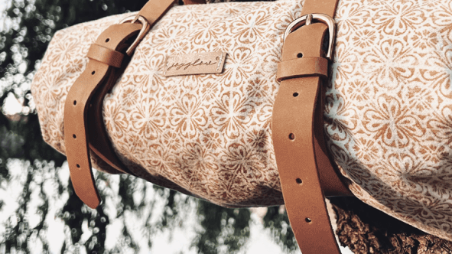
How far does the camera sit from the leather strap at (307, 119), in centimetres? 50.4 cm
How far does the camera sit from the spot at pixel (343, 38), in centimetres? 52.8 cm
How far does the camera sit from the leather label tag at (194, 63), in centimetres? 58.5 cm
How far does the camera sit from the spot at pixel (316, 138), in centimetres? 51.4 cm
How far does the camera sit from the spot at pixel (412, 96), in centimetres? 48.1 cm
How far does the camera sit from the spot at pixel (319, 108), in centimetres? 51.5 cm
